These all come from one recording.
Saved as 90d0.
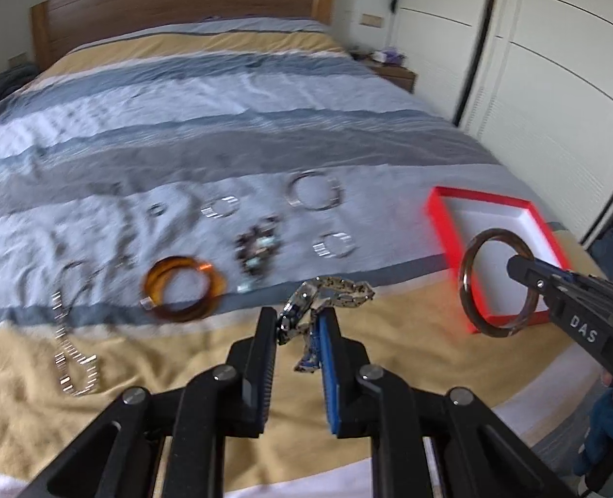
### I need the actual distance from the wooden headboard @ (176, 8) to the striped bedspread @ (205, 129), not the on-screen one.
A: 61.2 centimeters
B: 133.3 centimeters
B

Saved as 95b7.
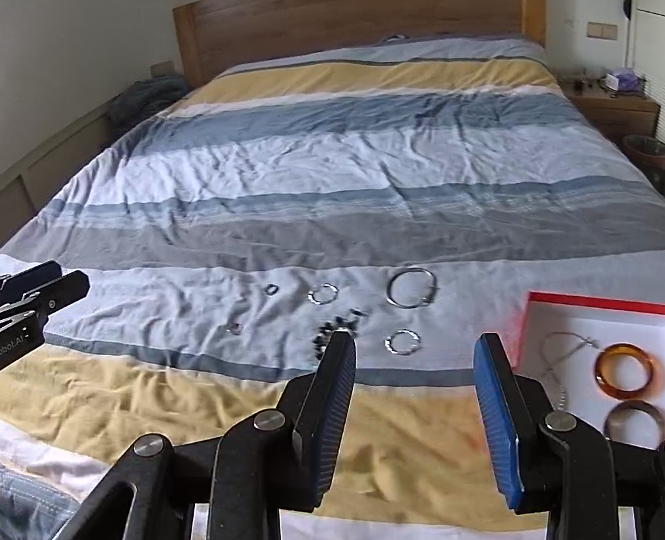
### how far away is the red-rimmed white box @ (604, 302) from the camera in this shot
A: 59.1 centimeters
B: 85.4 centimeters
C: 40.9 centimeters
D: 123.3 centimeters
C

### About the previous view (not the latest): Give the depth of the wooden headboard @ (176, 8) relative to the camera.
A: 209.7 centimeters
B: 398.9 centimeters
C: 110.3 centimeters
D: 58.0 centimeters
C

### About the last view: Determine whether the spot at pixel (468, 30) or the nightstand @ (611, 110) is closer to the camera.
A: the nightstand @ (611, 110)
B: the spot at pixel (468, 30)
A

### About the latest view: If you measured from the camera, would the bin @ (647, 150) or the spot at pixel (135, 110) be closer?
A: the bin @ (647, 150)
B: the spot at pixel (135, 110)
A

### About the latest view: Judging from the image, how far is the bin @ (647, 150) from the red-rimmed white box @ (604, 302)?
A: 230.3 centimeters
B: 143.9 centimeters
B

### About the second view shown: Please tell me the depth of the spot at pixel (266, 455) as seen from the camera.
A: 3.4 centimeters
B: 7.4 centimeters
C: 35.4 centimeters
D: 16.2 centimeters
B

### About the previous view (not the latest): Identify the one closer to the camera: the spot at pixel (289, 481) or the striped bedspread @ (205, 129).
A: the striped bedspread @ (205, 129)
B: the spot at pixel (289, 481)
B

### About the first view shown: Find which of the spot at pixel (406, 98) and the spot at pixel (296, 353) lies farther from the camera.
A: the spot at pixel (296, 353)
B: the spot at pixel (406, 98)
B

